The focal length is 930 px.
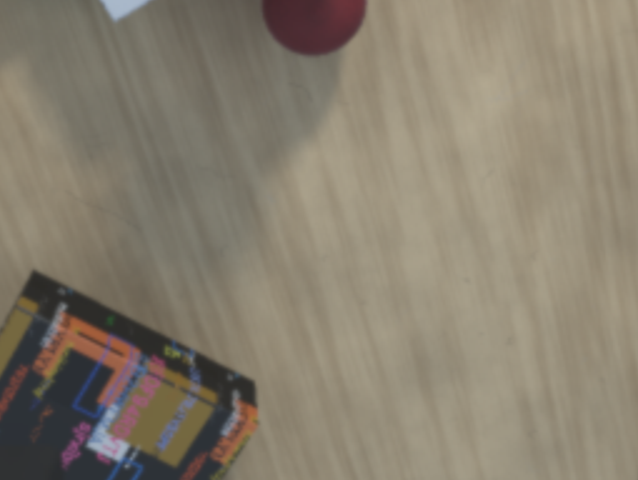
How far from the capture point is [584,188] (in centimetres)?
44.1

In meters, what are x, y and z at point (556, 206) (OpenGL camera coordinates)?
(0.108, 0.016, -0.443)

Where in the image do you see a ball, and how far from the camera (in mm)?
(313, 3), 353 mm

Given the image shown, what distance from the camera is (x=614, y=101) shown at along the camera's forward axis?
1.397ft

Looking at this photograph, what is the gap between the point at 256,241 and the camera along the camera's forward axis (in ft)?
1.428

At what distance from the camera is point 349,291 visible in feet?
1.476

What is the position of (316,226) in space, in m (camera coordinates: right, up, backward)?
(-0.002, 0.007, -0.435)

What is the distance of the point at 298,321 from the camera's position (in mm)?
454

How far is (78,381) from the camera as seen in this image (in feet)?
1.349

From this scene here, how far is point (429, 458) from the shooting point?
19.33 inches

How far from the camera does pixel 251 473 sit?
1.591 feet
